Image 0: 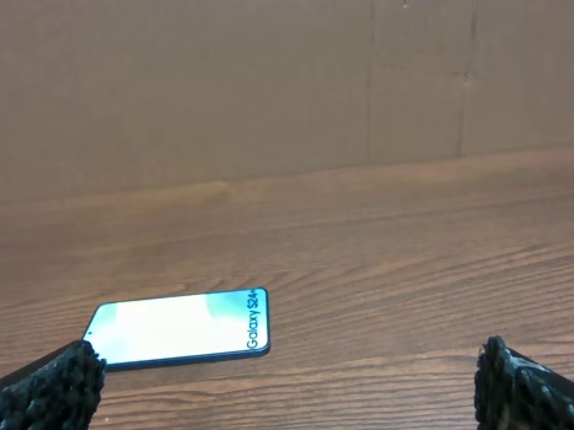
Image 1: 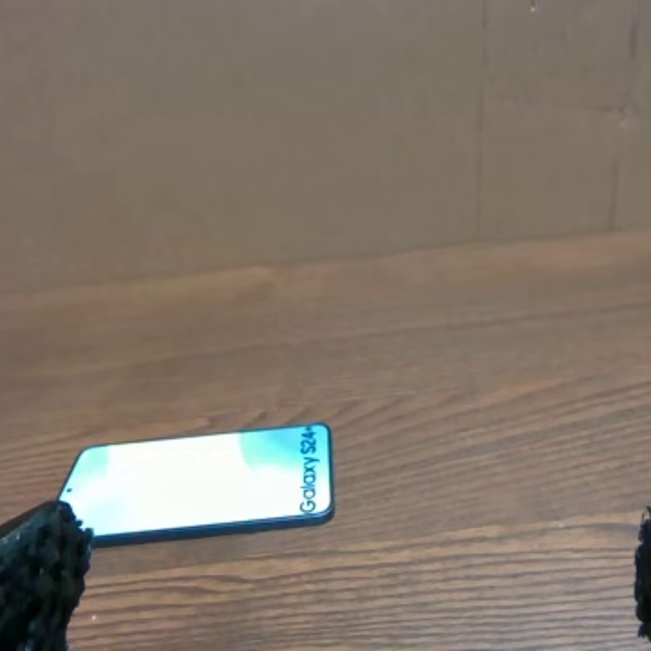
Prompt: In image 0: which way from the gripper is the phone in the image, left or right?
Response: left

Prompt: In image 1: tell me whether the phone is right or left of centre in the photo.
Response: left

